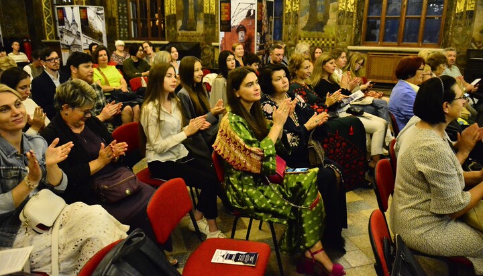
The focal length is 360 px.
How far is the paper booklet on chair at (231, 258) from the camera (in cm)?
193.2
